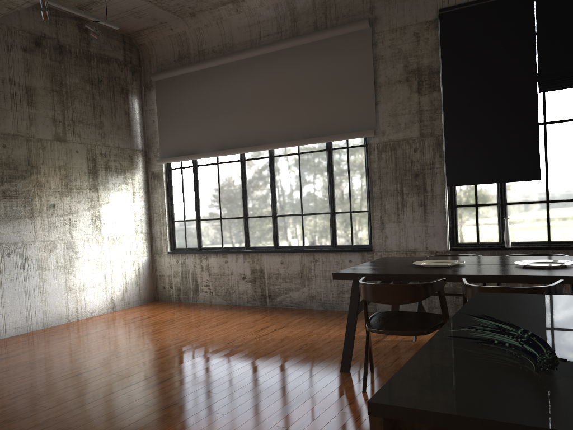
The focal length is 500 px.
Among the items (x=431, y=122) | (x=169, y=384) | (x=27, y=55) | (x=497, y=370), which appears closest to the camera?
(x=497, y=370)

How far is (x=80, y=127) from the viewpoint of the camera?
28.4 ft

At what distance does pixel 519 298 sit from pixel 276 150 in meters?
7.07

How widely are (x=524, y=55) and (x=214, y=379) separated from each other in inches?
223

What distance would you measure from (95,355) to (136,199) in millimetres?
4208

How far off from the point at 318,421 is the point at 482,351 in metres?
2.92

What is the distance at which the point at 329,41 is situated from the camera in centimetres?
786

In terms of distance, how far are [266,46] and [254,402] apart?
6080mm

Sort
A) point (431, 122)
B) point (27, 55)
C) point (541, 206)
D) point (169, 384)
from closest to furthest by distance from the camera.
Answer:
1. point (169, 384)
2. point (541, 206)
3. point (431, 122)
4. point (27, 55)

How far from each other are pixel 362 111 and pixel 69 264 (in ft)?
17.9

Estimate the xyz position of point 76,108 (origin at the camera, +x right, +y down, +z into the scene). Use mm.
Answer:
(-3636, -2117, 8605)

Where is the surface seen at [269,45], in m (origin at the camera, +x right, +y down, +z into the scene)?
(-0.28, -3.10, 8.28)

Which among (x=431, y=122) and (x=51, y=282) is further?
(x=51, y=282)

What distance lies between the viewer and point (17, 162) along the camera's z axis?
765 centimetres

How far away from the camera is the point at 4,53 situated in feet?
24.7

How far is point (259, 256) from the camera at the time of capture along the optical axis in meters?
8.81

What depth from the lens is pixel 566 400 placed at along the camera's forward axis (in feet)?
2.88

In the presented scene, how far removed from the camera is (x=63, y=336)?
7281mm

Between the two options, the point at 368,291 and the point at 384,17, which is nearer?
the point at 368,291

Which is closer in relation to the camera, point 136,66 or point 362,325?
point 362,325

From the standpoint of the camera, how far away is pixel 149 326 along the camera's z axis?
770cm

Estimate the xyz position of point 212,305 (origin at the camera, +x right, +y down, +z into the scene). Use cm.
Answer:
(-136, 139, 917)

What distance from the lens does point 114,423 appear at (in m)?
4.03
